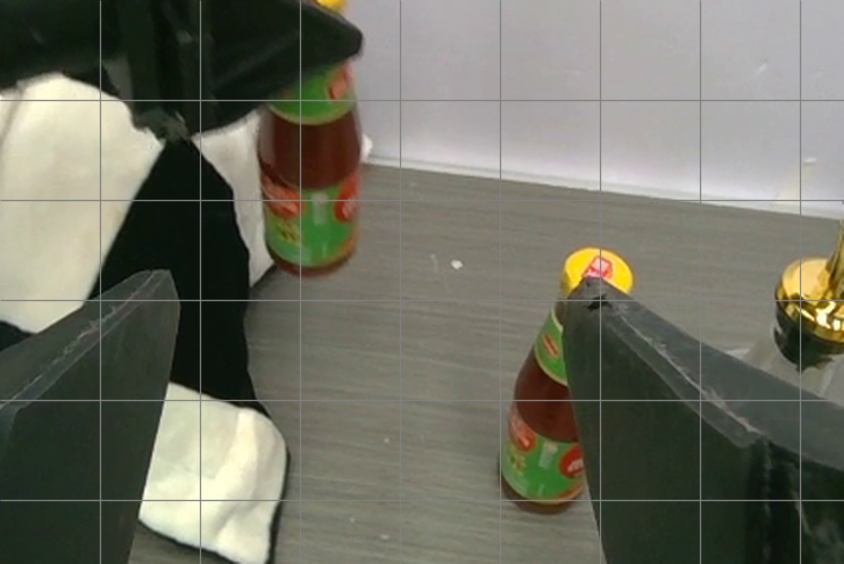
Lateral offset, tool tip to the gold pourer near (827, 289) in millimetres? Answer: right: 160 millimetres
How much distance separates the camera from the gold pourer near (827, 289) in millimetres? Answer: about 297 millimetres
